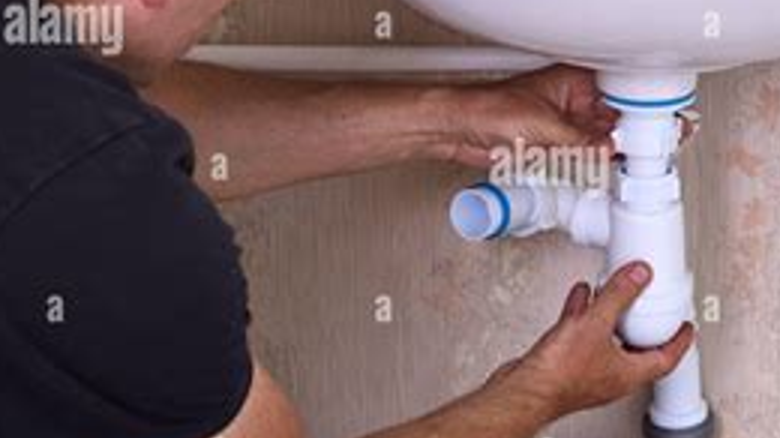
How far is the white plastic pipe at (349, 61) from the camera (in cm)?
151.4
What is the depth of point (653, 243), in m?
1.37
